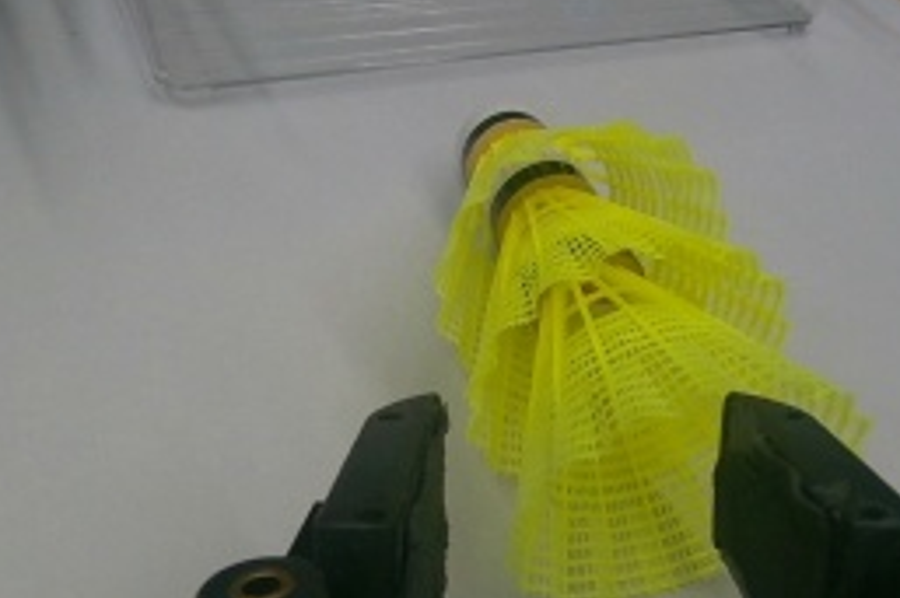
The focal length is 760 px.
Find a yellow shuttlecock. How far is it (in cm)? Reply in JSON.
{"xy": [614, 323], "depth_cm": 13.7}
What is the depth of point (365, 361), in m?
0.18
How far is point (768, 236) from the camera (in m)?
0.23
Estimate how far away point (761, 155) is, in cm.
25.4
